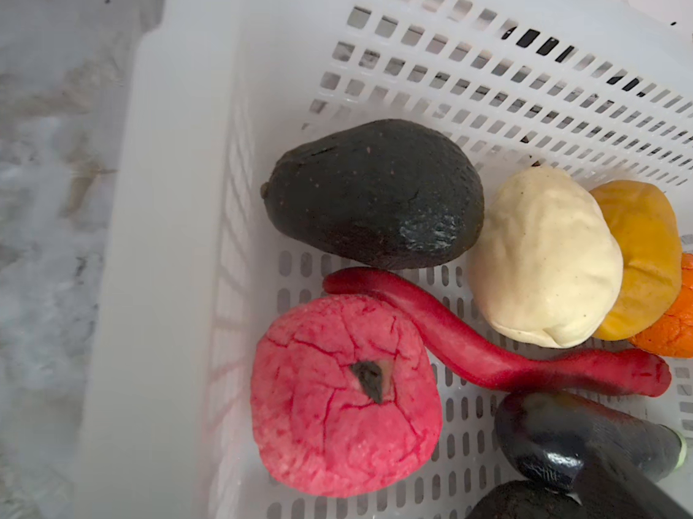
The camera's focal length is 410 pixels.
**How far does the TCP still need to travel forward to reach the level of the white perforated basket seen at (479,45) in millimetres? A rough figure will do. Return JSON.**
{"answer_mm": 102}

**How far does the TCP still need to travel forward to reach the level of the eggplant seen at (549,425) in millimetres? A rough figure will do. Return JSON.**
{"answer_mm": 63}

**What's the horizontal offset of the white perforated basket seen at (479,45) from the tool tip in this view in millimetres? A rough figure will do. Return JSON. Use signs: + is right.**
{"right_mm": 38}

**Along the gripper frame's vertical axis, how far is the white perforated basket seen at (479,45) from where the gripper points in millimetres? A rough figure will do. Return JSON. Positive means up.**
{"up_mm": 80}

**To center the gripper on the eggplant seen at (549,425), go left or right? Return JSON.**
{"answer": "right"}

